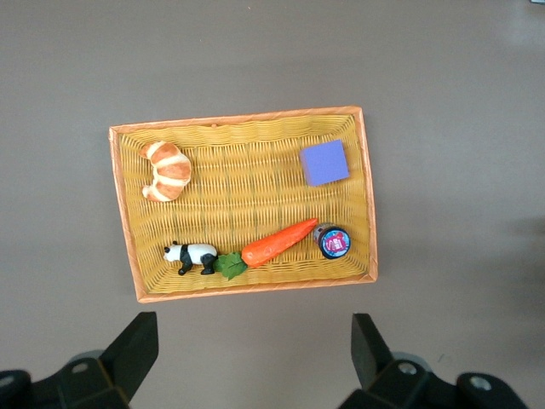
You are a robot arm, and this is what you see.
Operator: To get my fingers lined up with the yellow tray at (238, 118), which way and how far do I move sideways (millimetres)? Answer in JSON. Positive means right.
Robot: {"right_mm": -47}
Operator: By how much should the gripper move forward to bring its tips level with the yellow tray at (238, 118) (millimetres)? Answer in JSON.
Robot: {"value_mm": 363}
